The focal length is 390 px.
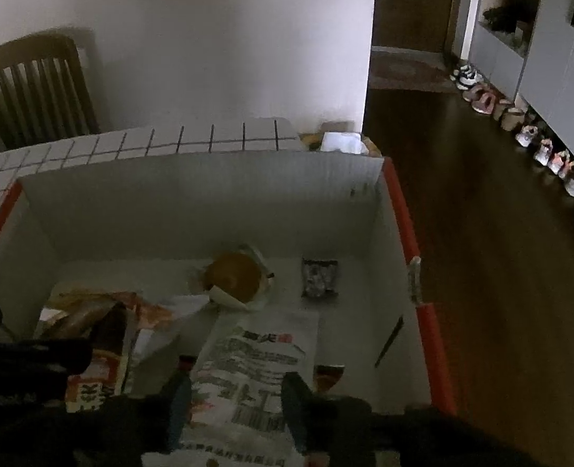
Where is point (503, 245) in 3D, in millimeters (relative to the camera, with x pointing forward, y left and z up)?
(1357, -844, -20)

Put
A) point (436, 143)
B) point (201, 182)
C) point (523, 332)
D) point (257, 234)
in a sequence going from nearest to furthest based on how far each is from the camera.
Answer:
point (201, 182), point (257, 234), point (523, 332), point (436, 143)

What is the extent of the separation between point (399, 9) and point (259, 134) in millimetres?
2430

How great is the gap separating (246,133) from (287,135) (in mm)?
49

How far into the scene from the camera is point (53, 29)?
2.784ft

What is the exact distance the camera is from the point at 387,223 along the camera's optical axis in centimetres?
24.3

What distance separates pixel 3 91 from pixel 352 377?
4.120 ft

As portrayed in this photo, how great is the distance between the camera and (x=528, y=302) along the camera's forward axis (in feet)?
3.881

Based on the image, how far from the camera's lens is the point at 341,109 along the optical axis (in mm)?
1173

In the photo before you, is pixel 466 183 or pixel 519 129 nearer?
pixel 466 183

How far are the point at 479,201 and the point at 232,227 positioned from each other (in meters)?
1.504

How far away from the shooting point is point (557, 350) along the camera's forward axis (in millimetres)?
1051

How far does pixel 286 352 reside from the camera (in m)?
0.228

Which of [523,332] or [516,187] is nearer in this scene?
[523,332]

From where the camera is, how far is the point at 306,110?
45.99 inches

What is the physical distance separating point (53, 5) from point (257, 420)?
3.719ft

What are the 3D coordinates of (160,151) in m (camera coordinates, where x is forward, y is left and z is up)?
(0.435, 0.144, 0.099)

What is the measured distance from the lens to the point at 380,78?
7.162ft

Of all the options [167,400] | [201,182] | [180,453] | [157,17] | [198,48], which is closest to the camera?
[167,400]

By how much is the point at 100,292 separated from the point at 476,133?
81.64 inches

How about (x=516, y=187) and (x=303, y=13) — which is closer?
(x=303, y=13)

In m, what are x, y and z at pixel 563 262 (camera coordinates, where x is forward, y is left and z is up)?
(1.312, -1.139, -0.068)

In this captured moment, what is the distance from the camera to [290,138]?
0.448m
